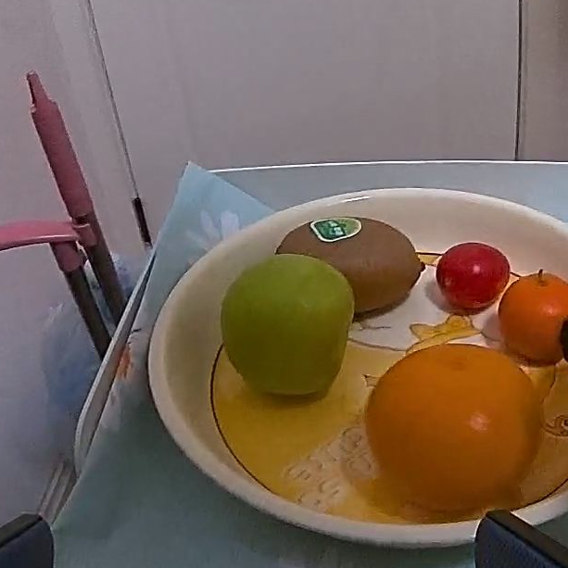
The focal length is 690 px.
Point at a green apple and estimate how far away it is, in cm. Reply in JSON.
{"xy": [290, 309], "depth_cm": 24.7}
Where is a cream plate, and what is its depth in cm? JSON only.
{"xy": [296, 460], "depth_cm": 25.1}
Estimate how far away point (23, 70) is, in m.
1.034
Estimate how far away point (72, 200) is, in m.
0.492
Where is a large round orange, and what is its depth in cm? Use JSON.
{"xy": [455, 414], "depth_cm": 20.3}
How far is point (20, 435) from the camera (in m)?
1.054
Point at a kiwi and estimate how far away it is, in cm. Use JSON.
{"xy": [372, 255], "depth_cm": 28.9}
